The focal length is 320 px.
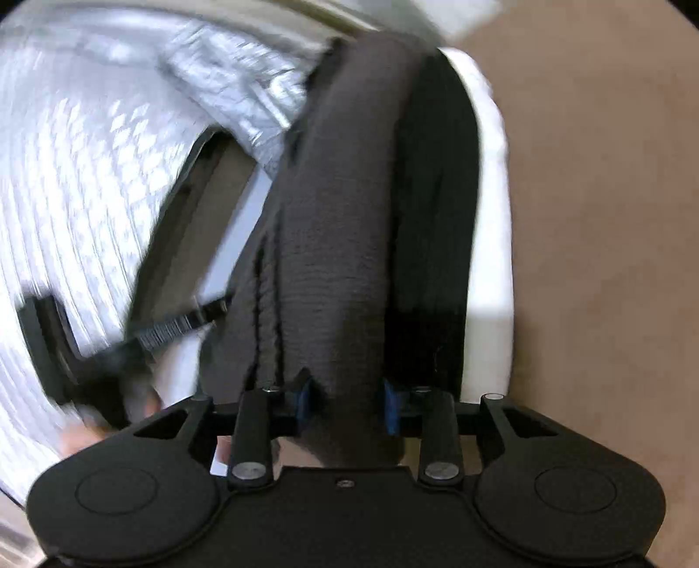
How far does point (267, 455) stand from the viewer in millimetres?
63

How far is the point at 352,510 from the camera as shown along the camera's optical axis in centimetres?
4.7

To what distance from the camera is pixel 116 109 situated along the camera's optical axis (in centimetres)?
60.0

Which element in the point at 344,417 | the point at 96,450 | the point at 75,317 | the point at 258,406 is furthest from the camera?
the point at 75,317

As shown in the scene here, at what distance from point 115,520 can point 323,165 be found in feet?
0.616

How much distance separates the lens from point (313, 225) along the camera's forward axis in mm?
164

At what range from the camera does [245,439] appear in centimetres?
6.8

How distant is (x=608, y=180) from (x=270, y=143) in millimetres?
892

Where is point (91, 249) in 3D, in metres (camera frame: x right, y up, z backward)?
(-0.571, 0.117, -0.555)

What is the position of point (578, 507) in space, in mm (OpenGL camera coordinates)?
(42, -37, -37)

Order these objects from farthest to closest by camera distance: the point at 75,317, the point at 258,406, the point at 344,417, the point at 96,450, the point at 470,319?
the point at 75,317 > the point at 470,319 > the point at 344,417 > the point at 258,406 > the point at 96,450

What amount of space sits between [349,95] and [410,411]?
0.210 m

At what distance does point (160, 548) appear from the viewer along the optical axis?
1.24 inches

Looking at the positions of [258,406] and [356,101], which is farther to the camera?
[356,101]

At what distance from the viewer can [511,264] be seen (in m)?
0.206

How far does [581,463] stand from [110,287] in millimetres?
768

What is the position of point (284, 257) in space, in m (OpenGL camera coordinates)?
(-0.031, 0.023, -0.166)

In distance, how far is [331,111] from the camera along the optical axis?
193 millimetres

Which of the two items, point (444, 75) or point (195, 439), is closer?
point (195, 439)

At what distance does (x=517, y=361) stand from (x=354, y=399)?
0.368 feet

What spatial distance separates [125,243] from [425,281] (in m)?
0.660

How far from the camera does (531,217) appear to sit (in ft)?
0.665

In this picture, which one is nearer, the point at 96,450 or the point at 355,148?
the point at 96,450
